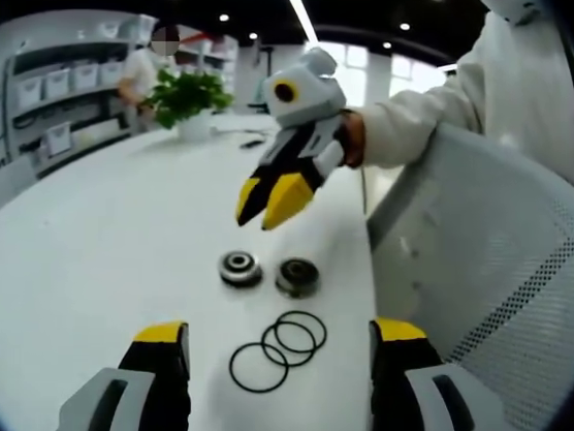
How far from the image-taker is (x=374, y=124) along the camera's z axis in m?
0.24

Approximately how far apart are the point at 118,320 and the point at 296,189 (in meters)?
0.20

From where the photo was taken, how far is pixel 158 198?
13.69 inches

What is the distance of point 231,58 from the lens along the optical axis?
3.49m

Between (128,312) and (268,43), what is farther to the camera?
(268,43)

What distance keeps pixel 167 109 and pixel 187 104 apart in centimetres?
8.0

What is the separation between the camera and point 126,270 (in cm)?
19.7

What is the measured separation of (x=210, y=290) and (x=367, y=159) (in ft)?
0.79

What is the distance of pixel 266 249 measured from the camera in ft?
0.84

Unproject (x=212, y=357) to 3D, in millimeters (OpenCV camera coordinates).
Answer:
(-56, 108, 136)

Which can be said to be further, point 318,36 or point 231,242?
point 318,36

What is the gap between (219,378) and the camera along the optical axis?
0.12 metres

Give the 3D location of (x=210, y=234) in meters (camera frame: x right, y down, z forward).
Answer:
(-0.100, 0.024, 0.274)

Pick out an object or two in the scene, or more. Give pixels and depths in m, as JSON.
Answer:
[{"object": "table", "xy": [95, 237], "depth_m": 0.236}]

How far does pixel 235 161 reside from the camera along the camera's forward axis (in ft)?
1.79

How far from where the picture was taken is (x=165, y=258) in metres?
0.22

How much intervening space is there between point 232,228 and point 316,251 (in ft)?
0.37
